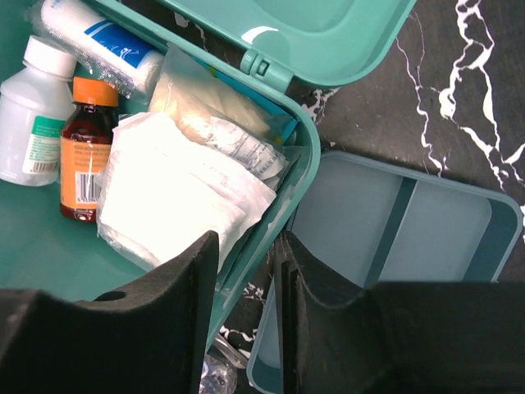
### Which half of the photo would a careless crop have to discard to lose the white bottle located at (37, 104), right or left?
left

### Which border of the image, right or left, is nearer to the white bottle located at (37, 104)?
left

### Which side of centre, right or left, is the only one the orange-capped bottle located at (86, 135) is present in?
left

